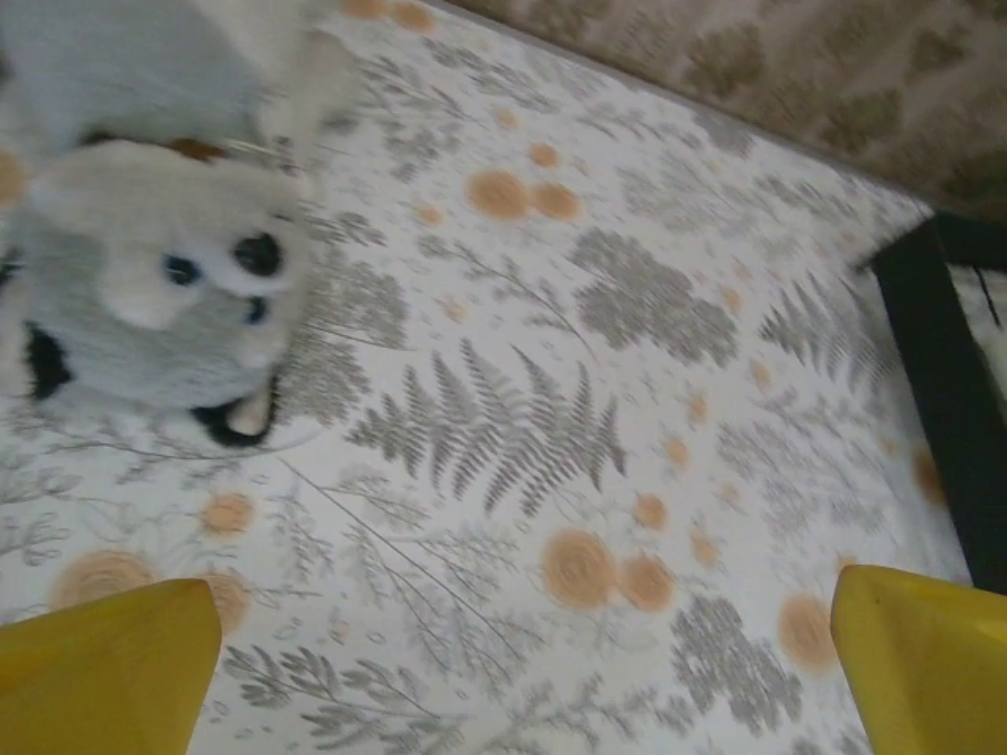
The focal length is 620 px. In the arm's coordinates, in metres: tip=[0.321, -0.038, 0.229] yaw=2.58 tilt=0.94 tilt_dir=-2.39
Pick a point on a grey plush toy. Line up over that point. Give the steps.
Grey plush toy: pixel (150, 277)
Where the gripper would land: (363, 648)
Gap right in the image ≈ -0.099 m
Gap up in the image ≈ 0.122 m
Image right, in the arm's axes = (cos(yaw), sin(yaw)) = (cos(2.58), sin(2.58)) = (-0.846, 0.533)
Image up, in the arm's axes = (-sin(yaw), cos(yaw)) = (-0.533, -0.846)
Move = gap right × image right + gap up × image up = -0.099 × (-0.846, 0.533) + 0.122 × (-0.533, -0.846) = (0.019, -0.156) m
Goal = tip + move = (0.321, -0.038) + (0.019, -0.156) = (0.340, -0.194) m
Length of the move = √(0.019² + (-0.156)²) = 0.157 m
Already lined up (within 0.02 m)? 0.157 ≥ 0.02, so no
